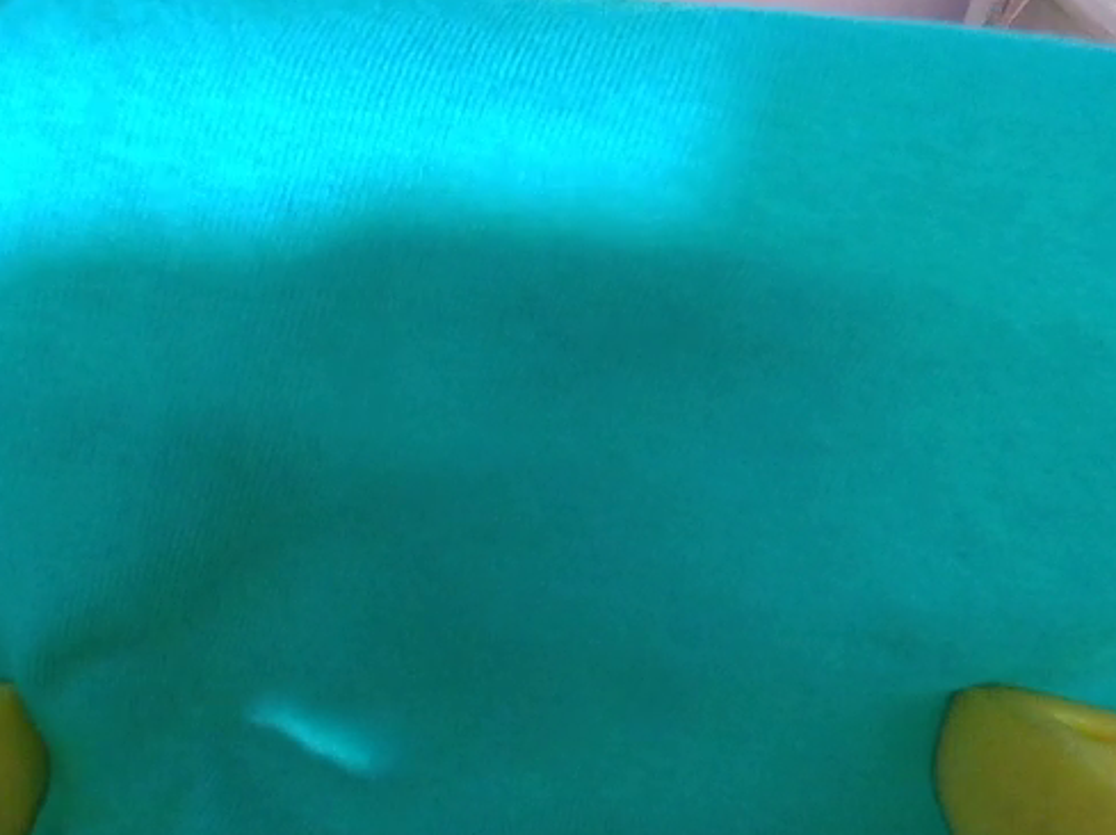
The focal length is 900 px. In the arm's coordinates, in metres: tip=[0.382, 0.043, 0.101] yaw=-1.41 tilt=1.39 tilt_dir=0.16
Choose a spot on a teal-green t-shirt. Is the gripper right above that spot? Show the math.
Teal-green t-shirt: pixel (480, 418)
Spot straight below the gripper: (489, 674)
Gap right in the picture ≈ -0.001 m
Gap up in the picture ≈ 0.011 m
Picture right, in the arm's axes = (cos(yaw), sin(yaw)) = (cos(-1.41), sin(-1.41)) = (0.160, -0.987)
Picture up, in the arm's axes = (-sin(yaw), cos(yaw)) = (0.987, 0.160)
Move = gap right · picture right + gap up · picture up = -0.001 · (0.160, -0.987) + 0.011 · (0.987, 0.160) = (0.011, 0.003) m
Target = tip + move = (0.382, 0.043) + (0.011, 0.003) = (0.393, 0.046) m
Length of the move = √(0.011² + 0.003²) = 0.011 m
Lined up (within 0.02 m)? 0.011 < 0.02, so yes
